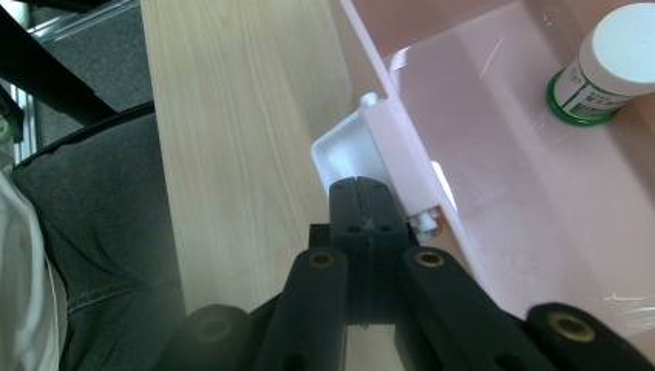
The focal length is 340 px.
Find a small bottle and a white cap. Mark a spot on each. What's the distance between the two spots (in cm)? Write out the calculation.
Small bottle: at (607, 76), depth ≈ 15.3 cm
White cap: at (617, 50), depth ≈ 15.3 cm
Offset across the image ≈ 1.3 cm
Depth offset = 15.3 − 15.3 = 0.0 cm
Distance = √(offset across the image² + depth offset²) = √(1.3² + 0.0²) = 1.3 cm
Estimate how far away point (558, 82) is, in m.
0.196
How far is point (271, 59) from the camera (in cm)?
25.2
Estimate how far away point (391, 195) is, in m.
0.099
